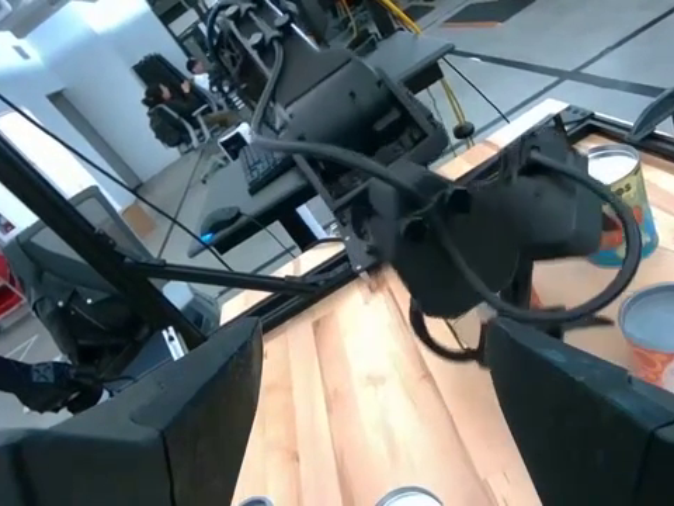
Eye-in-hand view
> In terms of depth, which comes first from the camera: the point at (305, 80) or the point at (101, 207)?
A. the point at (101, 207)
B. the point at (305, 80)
B
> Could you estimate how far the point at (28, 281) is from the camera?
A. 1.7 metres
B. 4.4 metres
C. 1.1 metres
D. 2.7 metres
A
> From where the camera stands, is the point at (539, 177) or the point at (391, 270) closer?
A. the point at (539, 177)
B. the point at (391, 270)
A
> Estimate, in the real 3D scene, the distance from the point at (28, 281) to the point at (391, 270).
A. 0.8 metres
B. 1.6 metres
B
